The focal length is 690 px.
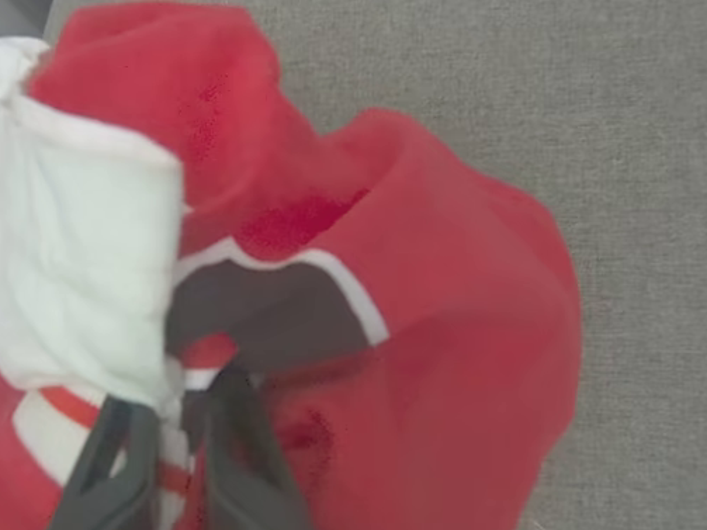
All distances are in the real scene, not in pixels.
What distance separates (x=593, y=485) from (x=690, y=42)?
6.38 inches

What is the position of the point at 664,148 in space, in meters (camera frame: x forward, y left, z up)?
(0.269, -0.106, 0.040)

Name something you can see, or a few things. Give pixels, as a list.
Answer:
- garment (443, 312)

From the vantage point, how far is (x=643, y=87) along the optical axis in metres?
0.275

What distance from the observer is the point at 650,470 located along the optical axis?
0.244 metres

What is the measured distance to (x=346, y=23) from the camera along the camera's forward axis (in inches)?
11.80

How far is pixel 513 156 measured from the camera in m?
0.274

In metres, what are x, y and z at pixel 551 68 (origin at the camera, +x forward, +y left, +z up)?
(0.282, -0.072, 0.073)

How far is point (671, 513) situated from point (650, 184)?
11.2 cm

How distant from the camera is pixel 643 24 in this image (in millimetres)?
283

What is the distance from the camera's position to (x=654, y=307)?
0.255 m

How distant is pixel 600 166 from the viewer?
0.883 ft

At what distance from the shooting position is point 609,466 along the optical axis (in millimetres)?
245
